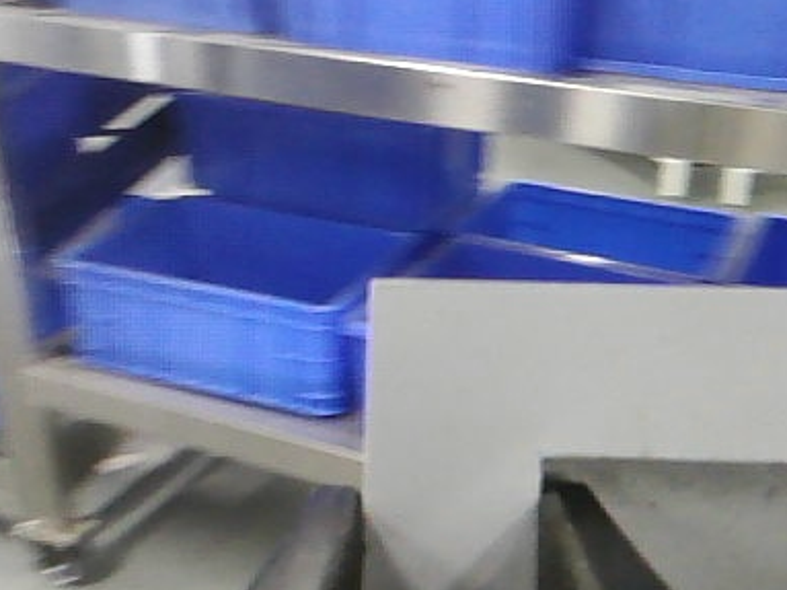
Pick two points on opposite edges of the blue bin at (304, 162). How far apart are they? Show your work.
True size ≈ 48.5 cm
Edges: (189, 146), (478, 187)
Size in the image = √((478 - 189)² + (187 - 146)²) = 292 px
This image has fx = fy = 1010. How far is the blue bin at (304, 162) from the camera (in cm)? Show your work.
Depth = focal length × true size / size in the image = 1010 × 48.5 / 292 = 167.8 cm
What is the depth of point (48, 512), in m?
1.581
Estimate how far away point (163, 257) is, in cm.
164.4
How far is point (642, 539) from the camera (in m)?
0.127
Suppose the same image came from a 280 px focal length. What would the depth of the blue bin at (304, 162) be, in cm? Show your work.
Depth = focal length × true size / size in the image = 280 × 48.5 / 292 = 46.5 cm
